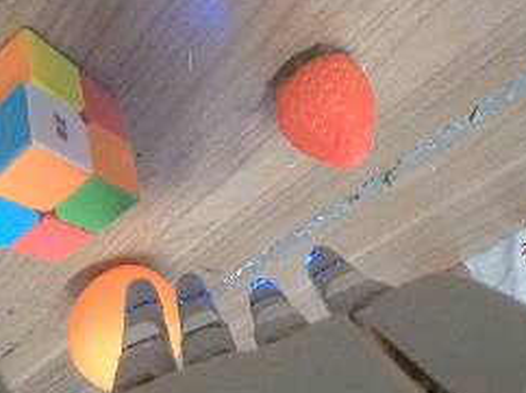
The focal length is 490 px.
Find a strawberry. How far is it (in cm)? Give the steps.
Location: (324, 96)
Endpoints: (277, 111), (374, 111)
Size in pixels = 374 - 277 = 97 px
Actual size ≈ 4.0 cm
Depth = focal length * actual size / size in pixels = 490 * 4.0 / 97 = 20.2 cm
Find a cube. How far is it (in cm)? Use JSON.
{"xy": [24, 64], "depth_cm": 15.7}
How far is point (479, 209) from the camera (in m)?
0.408
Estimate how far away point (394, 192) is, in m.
0.341
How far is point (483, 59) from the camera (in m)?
0.246
